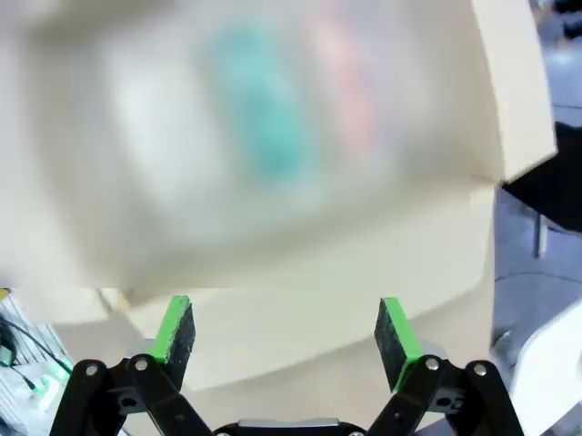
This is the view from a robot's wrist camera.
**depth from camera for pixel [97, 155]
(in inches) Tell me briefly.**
10.7 in from the camera.

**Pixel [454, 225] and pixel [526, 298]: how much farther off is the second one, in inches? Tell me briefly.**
51.0 in behind.

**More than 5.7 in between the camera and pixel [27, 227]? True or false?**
True.

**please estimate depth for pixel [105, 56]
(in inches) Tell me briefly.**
Pixel [105, 56] sits about 9.9 in away.

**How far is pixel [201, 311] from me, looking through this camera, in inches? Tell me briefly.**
Roughly 9.8 in.

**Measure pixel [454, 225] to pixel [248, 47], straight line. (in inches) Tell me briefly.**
Somewhere around 9.8 in.

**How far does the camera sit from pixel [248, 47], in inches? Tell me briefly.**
Estimated at 10.9 in.

